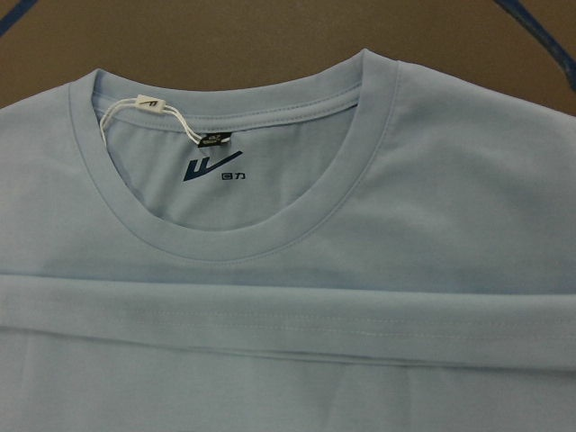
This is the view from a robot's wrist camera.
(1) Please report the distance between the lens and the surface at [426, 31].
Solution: 21.7 cm
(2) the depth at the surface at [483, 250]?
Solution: 20.6 cm
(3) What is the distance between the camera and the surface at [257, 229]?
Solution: 23.0 cm
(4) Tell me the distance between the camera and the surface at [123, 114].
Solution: 25.2 cm
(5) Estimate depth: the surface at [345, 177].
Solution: 22.2 cm
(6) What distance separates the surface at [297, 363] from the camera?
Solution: 22.1 cm
